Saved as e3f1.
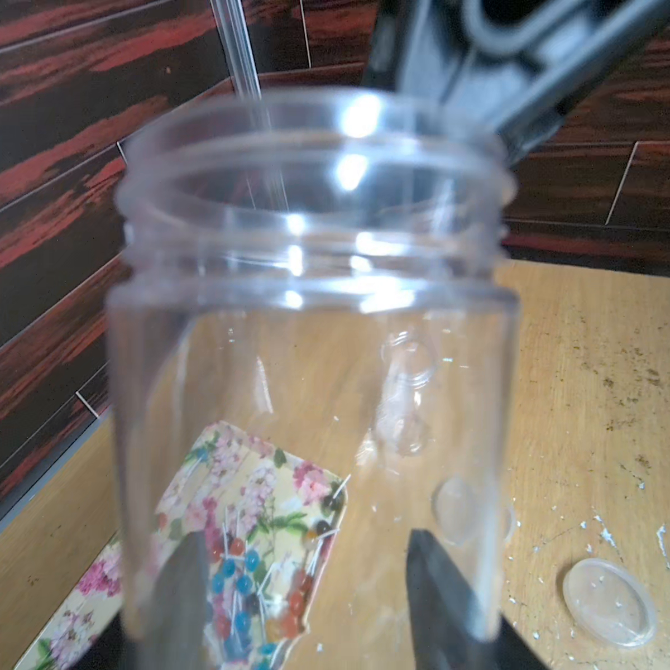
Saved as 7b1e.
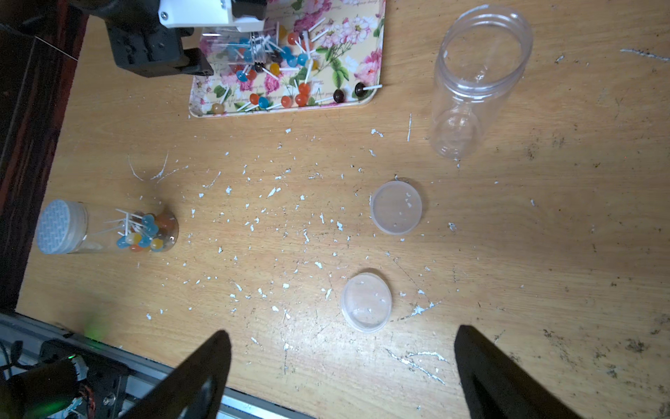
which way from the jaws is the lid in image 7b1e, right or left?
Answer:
left
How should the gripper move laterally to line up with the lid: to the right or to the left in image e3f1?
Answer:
right
